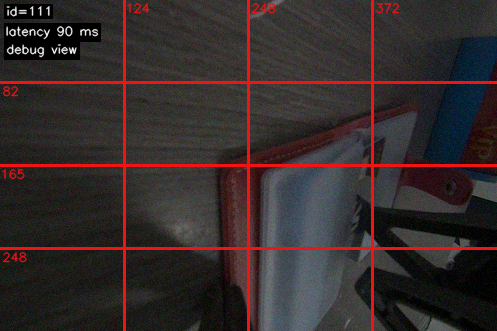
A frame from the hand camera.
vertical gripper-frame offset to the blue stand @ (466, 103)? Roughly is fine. 39 mm up.
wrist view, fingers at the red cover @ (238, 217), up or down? Up.
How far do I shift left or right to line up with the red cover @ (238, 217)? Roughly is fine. 7 mm right.
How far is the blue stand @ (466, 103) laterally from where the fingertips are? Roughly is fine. 202 mm right.
